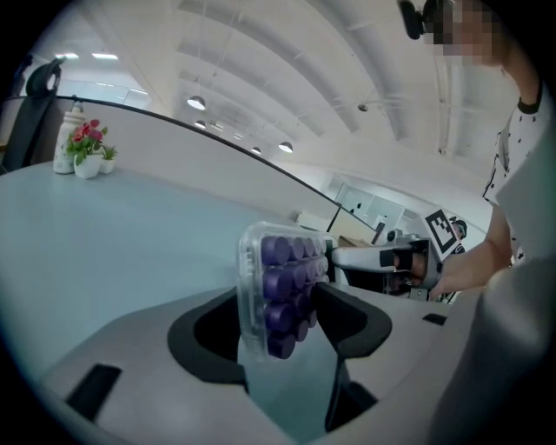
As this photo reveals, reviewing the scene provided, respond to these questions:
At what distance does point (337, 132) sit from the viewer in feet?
12.75

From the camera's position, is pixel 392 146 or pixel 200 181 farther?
pixel 392 146

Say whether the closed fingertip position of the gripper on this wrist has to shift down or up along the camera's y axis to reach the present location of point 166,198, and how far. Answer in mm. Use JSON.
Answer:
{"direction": "up", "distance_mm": 122}

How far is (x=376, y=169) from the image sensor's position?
9.706 feet

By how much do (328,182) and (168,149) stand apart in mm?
4778

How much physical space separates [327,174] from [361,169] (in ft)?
4.17

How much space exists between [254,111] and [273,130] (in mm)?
1238

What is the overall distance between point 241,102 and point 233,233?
5949mm

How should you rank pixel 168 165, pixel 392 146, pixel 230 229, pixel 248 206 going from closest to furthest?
pixel 230 229 < pixel 168 165 < pixel 248 206 < pixel 392 146

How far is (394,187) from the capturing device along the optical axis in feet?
8.37

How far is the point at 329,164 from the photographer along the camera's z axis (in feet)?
13.69

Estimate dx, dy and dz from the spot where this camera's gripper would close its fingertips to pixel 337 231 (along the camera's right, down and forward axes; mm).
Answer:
(620, 62, 1207)

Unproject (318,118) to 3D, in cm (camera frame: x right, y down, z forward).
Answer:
(134.9, -343.4, 365.1)

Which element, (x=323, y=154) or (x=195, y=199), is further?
(x=323, y=154)

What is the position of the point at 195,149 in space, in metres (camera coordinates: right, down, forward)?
(-0.352, -0.304, 0.469)

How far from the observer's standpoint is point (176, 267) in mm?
170

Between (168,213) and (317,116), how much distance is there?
5.01 m

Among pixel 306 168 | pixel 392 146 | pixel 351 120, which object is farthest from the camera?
pixel 306 168

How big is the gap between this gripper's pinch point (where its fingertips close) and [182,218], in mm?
320

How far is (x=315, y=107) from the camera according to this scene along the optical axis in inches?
126.07

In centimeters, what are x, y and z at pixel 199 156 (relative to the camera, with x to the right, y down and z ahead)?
(-34.2, -28.2, 48.7)

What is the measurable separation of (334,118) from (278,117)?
2.19m

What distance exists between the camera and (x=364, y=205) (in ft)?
15.53

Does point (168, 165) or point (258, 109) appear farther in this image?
point (258, 109)

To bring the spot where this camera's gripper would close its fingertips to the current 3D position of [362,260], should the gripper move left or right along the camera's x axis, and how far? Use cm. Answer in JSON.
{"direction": "right", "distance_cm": 8.2}

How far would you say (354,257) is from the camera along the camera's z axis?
0.421 feet

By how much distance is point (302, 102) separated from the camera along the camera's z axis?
3198mm
